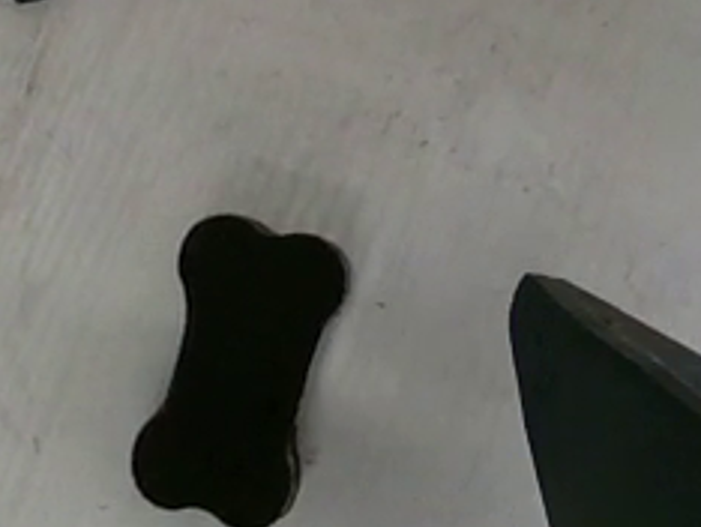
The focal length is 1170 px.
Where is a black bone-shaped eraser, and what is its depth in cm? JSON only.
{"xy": [241, 372], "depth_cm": 27.3}
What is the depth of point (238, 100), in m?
0.301
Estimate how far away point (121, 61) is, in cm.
30.8
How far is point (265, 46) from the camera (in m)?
0.301
